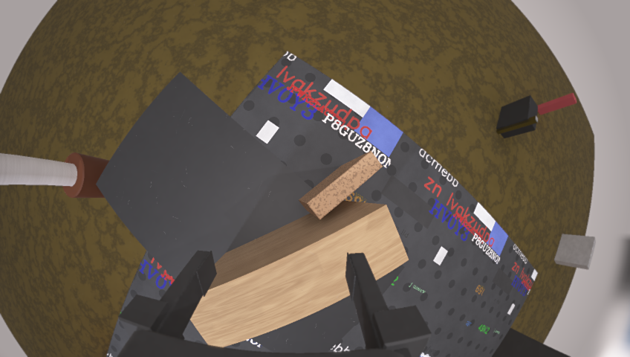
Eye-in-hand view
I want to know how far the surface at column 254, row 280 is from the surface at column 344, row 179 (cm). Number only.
12.6
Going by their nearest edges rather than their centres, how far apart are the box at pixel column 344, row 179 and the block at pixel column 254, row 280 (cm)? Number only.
0.6
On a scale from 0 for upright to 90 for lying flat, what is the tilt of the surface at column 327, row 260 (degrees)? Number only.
90
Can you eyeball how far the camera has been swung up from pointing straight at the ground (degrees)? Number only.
9
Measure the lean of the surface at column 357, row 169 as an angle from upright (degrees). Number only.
90
